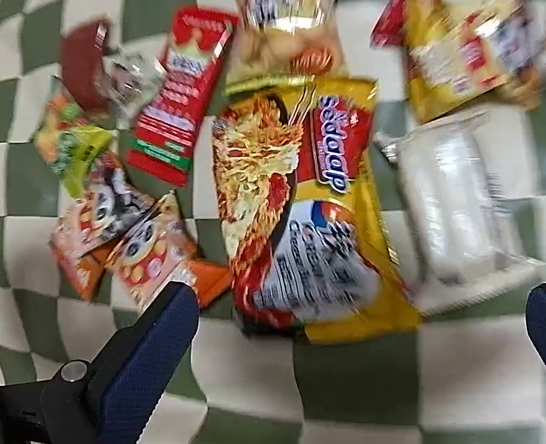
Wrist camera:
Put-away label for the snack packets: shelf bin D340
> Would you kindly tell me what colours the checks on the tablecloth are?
The checks are dark green and white.
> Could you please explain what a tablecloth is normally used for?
A tablecloth is normally used to cover and protect a table.
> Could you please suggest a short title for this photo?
Assorted packets on checked cloth
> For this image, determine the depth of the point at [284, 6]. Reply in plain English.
About 262 millimeters from the camera.
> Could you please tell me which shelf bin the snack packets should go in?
The snack packets should go in shelf bin D340.
